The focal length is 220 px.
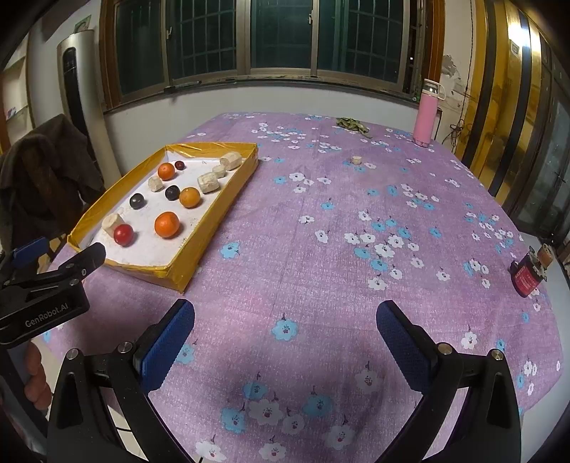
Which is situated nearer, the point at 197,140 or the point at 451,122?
the point at 197,140

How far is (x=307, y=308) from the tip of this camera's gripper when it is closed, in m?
0.08

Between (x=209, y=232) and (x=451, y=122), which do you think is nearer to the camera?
(x=209, y=232)

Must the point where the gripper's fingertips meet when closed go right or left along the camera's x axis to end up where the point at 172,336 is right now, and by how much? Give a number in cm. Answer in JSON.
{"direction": "left", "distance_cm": 4.8}

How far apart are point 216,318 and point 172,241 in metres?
0.13

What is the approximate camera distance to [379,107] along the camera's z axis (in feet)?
3.70

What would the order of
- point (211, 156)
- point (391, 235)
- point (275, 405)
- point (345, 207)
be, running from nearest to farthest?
point (275, 405), point (391, 235), point (345, 207), point (211, 156)

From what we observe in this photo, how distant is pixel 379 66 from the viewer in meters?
1.03

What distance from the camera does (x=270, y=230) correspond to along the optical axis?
27.3 cm

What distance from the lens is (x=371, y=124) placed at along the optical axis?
686mm

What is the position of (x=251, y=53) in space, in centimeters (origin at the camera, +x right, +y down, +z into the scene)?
(-21.7, -125.3, 108.3)

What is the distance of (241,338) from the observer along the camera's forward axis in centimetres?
17.5

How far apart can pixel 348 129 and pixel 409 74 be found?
1.10 metres

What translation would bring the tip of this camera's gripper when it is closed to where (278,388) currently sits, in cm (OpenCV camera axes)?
(-0.5, 8.1, 1.3)

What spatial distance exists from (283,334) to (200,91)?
1.60m

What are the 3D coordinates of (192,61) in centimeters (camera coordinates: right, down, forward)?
(-71.4, -138.3, 119.3)

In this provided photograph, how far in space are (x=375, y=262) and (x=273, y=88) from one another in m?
1.35

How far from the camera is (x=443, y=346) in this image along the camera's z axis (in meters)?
0.06

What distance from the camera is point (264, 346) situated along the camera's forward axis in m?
0.17

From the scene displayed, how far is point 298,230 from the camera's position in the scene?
0.901 feet

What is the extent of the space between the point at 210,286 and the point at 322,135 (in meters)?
0.51

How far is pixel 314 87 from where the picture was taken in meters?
1.12

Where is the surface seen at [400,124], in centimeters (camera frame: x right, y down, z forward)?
(78.2, -75.5, 116.7)

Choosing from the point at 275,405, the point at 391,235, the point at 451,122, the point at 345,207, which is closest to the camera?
the point at 275,405

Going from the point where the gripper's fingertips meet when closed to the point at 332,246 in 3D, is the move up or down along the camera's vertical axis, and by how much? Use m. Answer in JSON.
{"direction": "up", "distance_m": 0.026}

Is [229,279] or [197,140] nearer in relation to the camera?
[229,279]

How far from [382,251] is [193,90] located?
1590 mm
